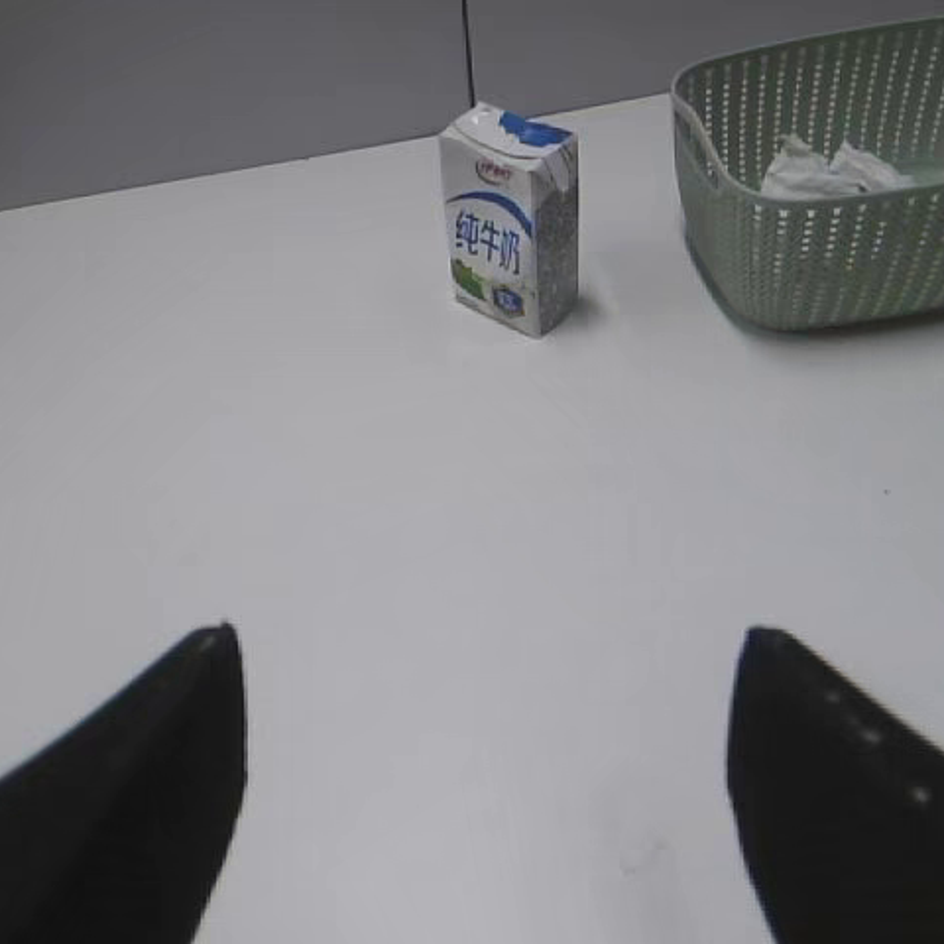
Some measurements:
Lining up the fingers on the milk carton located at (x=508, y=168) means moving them 2 centimeters right and 3 centimeters up.
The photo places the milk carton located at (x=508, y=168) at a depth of 46 centimeters.
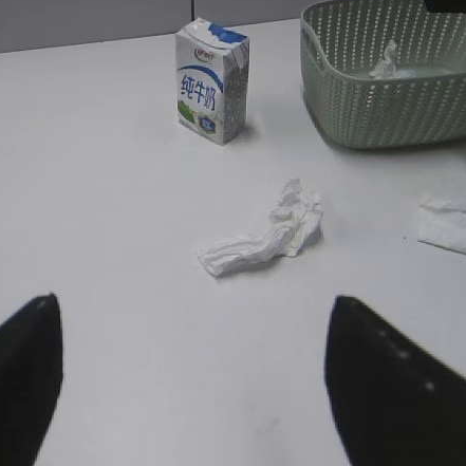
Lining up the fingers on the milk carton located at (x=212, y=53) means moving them 2 centimeters right and 3 centimeters up.
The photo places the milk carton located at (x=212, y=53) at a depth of 46 centimeters.
